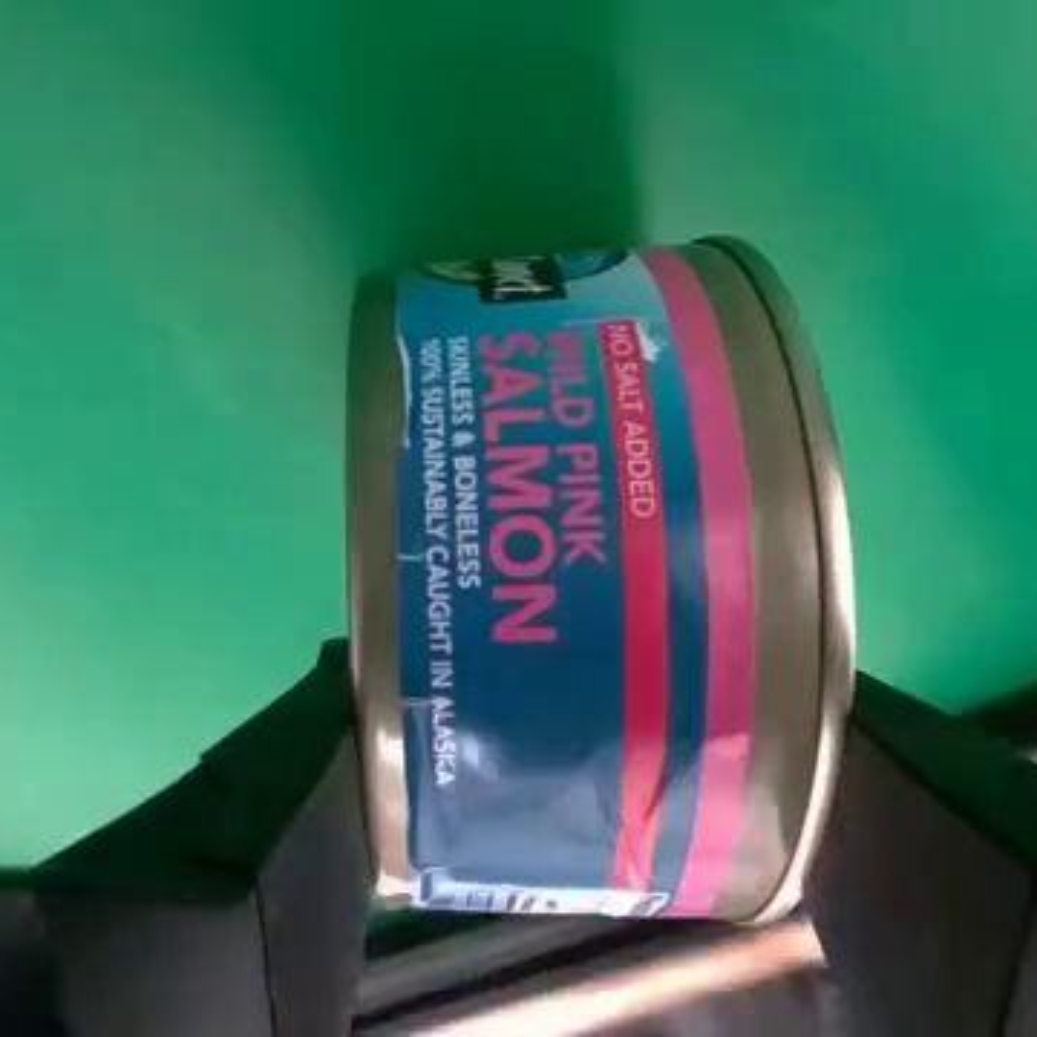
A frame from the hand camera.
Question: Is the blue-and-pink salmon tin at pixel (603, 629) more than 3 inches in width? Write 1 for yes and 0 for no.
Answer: 0

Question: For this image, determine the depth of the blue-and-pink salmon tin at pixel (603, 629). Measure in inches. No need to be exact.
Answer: around 3 inches

